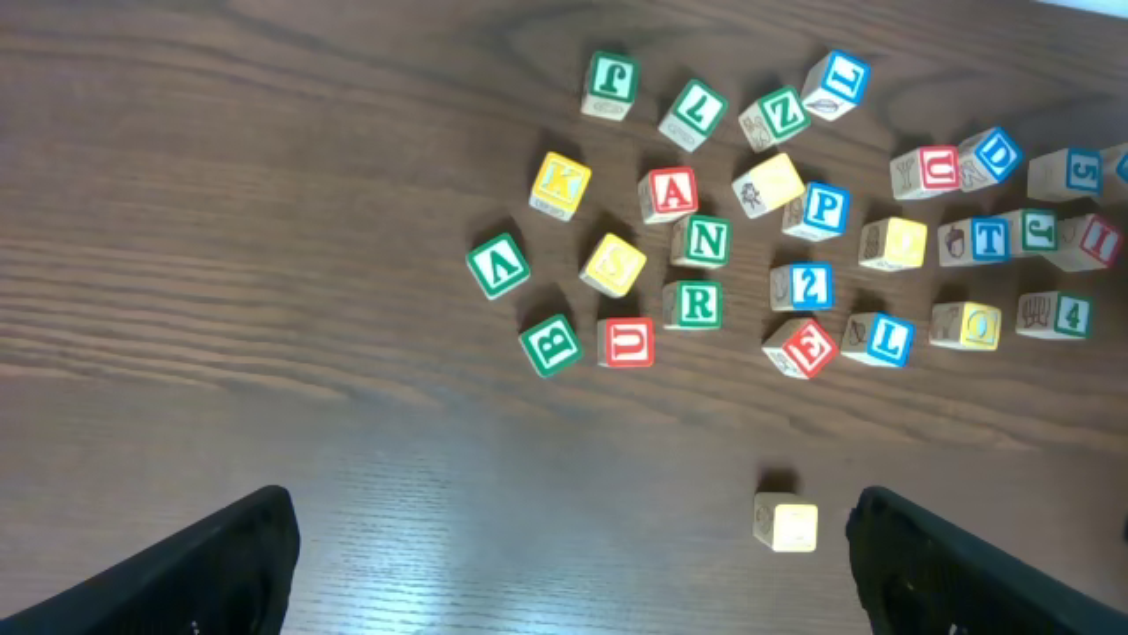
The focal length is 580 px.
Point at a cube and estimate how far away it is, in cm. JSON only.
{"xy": [566, 175], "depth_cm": 35.9}
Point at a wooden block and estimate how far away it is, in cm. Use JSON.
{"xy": [1054, 314], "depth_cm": 40.5}
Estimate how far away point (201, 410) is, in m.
0.35
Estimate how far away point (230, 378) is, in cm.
35.5
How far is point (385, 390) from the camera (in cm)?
36.8
